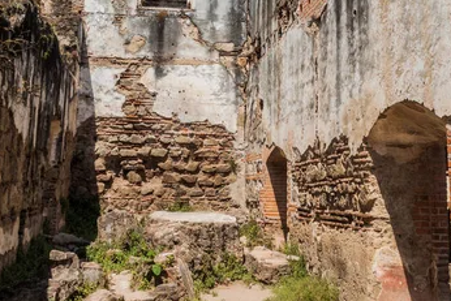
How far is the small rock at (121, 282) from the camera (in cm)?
740.2
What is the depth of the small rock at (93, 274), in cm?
704.3
